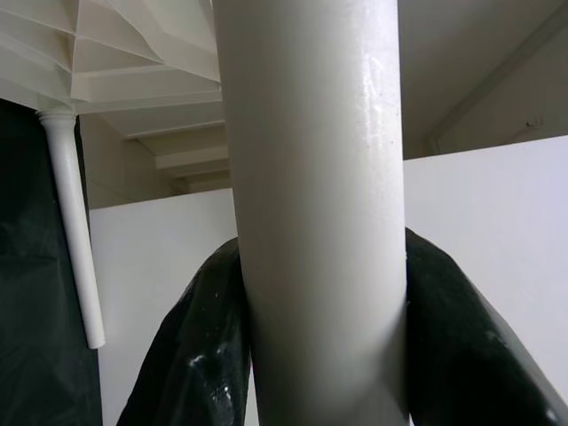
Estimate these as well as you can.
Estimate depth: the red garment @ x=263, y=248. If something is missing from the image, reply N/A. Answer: N/A
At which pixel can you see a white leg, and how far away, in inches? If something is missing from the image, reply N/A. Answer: x=311, y=203, 2.3 inches
